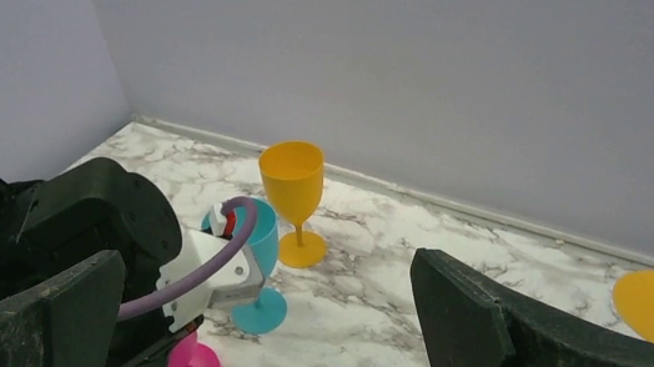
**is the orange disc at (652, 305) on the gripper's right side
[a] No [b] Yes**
b

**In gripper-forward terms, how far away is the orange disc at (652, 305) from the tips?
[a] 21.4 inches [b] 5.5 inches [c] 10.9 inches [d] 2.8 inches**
d

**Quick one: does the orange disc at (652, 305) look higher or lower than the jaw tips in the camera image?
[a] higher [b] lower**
b

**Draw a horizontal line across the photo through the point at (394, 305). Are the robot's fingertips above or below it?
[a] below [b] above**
b

